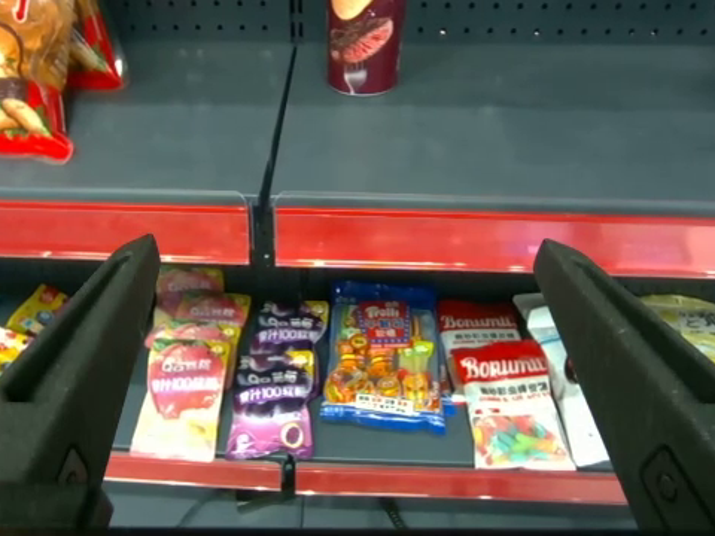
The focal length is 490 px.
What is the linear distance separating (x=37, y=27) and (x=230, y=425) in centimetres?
47.6

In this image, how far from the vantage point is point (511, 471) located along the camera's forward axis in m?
0.62

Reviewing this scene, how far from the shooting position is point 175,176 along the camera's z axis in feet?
1.10

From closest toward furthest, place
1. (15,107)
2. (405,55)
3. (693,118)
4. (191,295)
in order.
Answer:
1. (15,107)
2. (693,118)
3. (405,55)
4. (191,295)

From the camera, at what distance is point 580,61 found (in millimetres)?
515

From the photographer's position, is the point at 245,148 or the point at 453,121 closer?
the point at 245,148

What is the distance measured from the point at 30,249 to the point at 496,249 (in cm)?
32.3

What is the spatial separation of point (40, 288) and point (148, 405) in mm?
306

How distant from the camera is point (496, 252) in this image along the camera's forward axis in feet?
1.08

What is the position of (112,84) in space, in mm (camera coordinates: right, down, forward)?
(-228, -172, 442)

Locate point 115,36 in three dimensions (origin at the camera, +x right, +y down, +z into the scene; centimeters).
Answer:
(-23.0, -22.1, 45.2)

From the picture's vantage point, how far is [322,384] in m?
0.67

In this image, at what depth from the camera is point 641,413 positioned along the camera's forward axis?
9.5 cm

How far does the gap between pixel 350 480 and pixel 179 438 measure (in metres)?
0.22

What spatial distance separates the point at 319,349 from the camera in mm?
711

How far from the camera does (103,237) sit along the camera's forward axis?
1.060ft

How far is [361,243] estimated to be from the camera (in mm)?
324

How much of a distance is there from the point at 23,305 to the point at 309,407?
0.48 metres

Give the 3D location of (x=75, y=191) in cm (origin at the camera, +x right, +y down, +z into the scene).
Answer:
(-19.3, -5.2, 32.2)

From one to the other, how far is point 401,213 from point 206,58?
0.31 meters

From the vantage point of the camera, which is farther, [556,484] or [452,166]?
[556,484]

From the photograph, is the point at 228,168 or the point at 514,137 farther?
the point at 514,137

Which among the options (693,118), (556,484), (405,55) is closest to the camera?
(693,118)
